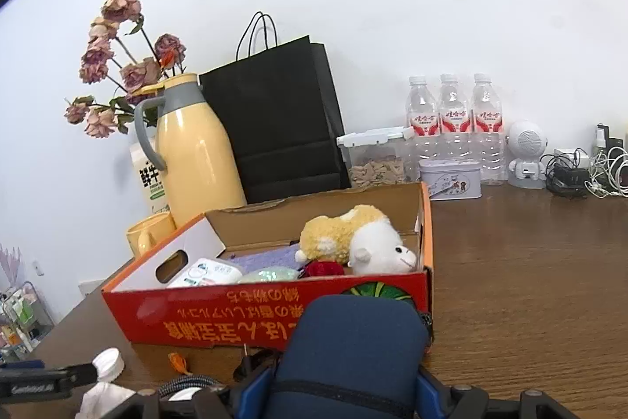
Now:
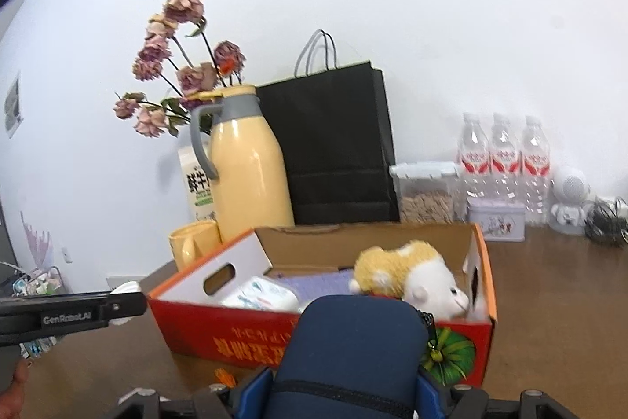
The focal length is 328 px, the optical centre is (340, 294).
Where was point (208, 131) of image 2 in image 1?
[155, 124]
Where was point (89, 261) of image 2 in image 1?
[59, 271]
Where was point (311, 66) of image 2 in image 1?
[253, 48]
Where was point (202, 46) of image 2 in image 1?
[143, 42]
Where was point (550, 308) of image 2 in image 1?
[508, 260]
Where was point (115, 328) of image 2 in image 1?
[81, 330]
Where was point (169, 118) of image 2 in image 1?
[118, 117]
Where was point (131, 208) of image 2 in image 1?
[93, 212]
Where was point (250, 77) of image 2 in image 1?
[192, 66]
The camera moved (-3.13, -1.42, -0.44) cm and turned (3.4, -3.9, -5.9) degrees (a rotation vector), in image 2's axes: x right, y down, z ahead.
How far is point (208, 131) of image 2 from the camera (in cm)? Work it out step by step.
In image 1: (155, 124)
Lens distortion: too large to triangulate
Depth: about 61.1 cm
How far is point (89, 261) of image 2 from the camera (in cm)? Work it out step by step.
In image 1: (59, 271)
Lens distortion: too large to triangulate
Depth: about 117.4 cm
